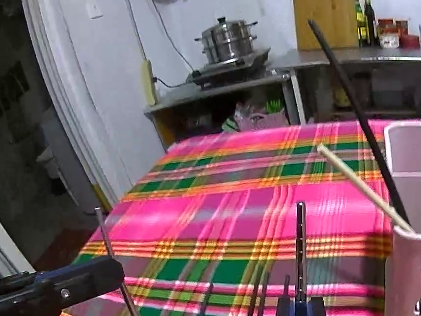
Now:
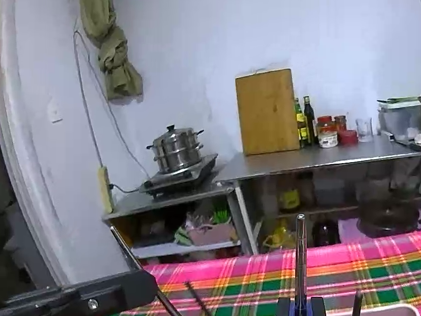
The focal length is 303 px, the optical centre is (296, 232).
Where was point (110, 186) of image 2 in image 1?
[154, 79]
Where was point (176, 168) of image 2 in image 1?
[226, 57]
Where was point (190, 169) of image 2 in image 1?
[242, 58]
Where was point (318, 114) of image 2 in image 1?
[379, 16]
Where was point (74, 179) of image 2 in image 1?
[115, 72]
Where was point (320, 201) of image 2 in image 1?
[377, 102]
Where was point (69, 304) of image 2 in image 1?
on the gripper
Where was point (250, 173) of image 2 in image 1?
[307, 62]
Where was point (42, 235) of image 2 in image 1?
[79, 130]
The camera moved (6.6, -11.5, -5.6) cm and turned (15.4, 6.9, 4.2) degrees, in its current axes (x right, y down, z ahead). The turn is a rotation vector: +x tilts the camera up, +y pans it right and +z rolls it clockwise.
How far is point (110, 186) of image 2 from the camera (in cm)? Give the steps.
Match in image 1: (154, 79)
Lens distortion: too large to triangulate
Estimated depth ≈ 135.4 cm
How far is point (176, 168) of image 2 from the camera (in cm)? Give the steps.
Match in image 1: (226, 57)
Lens distortion: too large to triangulate
Estimated depth ≈ 138.8 cm
